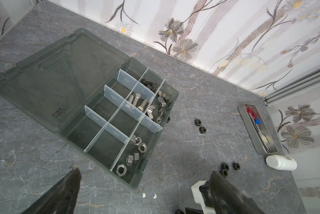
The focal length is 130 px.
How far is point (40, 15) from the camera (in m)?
0.430
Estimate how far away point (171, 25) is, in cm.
51.9
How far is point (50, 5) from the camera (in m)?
0.464
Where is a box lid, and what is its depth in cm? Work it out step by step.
Pixel: (55, 78)
Edge pixels: (20, 108), (93, 34)
Apparent size = √((93 - 20)² + (108 - 34)²) = 104 px
Actual size ≈ 30.7 cm
Distance from the camera = focal length × actual size / apparent size = 130 × 30.7 / 104 = 38.4 cm
